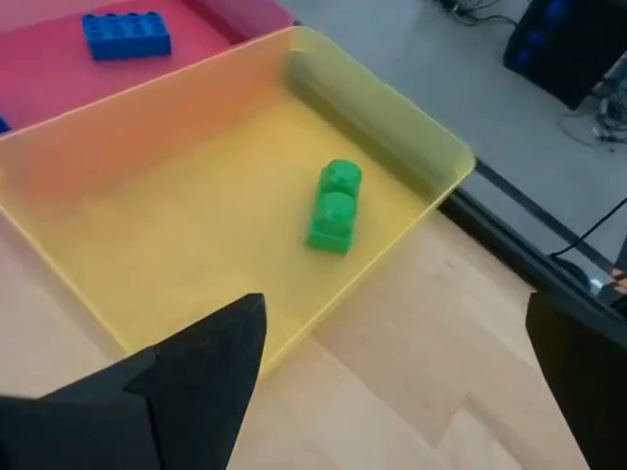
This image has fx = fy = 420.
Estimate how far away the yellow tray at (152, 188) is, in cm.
29.7
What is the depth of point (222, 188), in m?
0.315
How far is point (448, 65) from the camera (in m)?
2.057
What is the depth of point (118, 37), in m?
0.339
